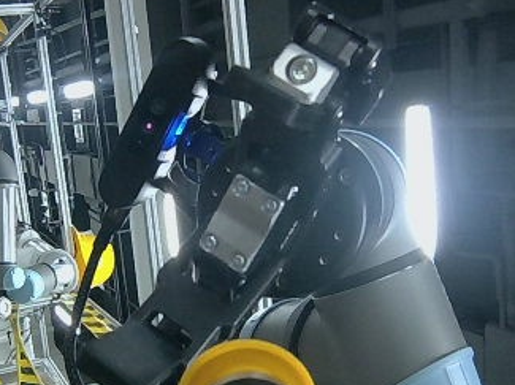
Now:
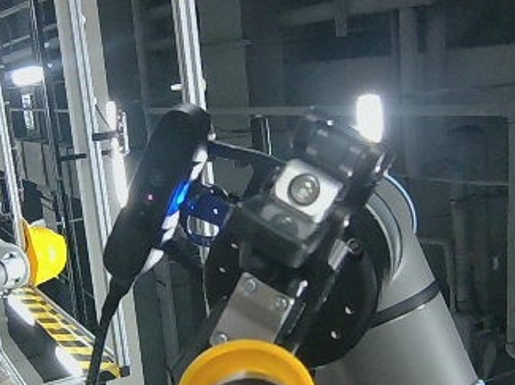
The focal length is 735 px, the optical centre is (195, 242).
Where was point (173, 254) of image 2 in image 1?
moved
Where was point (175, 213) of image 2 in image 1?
moved
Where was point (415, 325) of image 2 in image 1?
moved
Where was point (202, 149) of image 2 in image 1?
moved
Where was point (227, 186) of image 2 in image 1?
moved
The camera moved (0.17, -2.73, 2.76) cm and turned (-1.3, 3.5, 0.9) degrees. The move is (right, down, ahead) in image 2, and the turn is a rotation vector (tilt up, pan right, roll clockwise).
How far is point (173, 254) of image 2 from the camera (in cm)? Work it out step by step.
Match in image 1: it moved, so can't triangulate
Estimated depth ≈ 34.8 cm
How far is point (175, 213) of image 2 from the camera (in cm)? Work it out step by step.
Match in image 1: it moved, so can't triangulate
Estimated depth ≈ 33.8 cm
